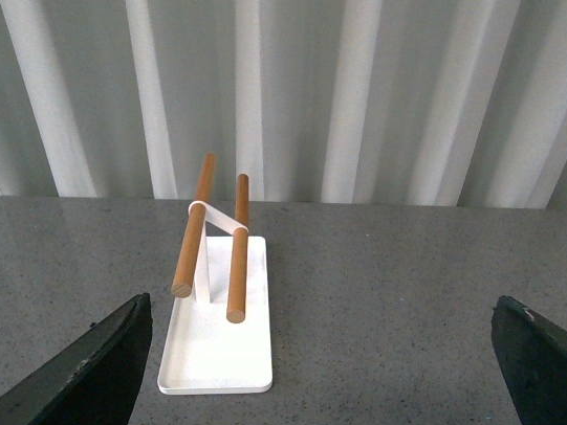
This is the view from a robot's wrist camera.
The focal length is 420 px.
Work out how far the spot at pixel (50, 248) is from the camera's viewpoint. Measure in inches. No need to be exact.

22 in

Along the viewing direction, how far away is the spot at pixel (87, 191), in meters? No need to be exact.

0.70 m

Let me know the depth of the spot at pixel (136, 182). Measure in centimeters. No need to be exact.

74 cm

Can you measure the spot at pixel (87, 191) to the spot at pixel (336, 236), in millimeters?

420 mm

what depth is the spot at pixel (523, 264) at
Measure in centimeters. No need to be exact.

59 cm

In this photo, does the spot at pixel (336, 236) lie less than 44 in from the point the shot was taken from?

yes

